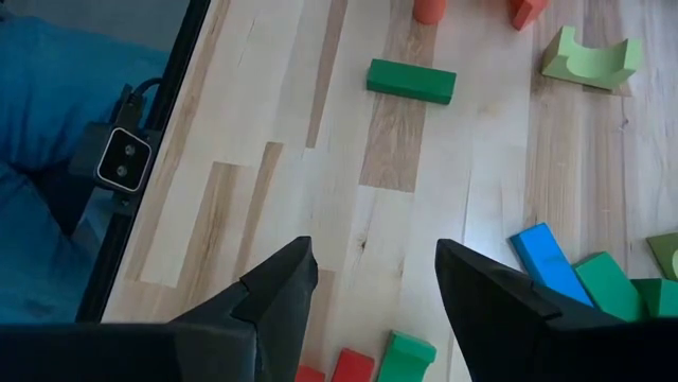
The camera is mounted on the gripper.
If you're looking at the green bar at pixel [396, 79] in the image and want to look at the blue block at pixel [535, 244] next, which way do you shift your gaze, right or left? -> right
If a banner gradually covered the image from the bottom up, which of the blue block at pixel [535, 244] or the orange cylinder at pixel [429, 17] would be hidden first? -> the blue block
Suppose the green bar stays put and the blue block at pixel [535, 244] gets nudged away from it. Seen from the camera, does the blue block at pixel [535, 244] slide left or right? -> right
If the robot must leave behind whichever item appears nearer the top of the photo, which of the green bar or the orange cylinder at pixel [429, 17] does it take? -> the green bar
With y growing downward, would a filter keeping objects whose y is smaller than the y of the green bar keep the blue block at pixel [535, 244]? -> no
